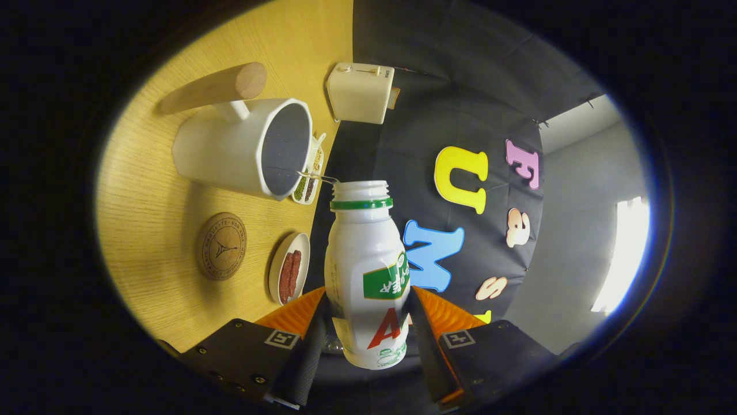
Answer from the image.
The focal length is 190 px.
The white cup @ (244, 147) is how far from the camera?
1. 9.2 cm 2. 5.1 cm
1
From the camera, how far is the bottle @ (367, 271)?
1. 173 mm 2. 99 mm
2
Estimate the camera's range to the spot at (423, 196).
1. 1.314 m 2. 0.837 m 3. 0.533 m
2
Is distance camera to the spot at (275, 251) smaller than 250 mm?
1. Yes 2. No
2
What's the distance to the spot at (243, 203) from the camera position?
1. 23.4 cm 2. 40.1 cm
1
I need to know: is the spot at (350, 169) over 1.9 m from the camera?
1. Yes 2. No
2
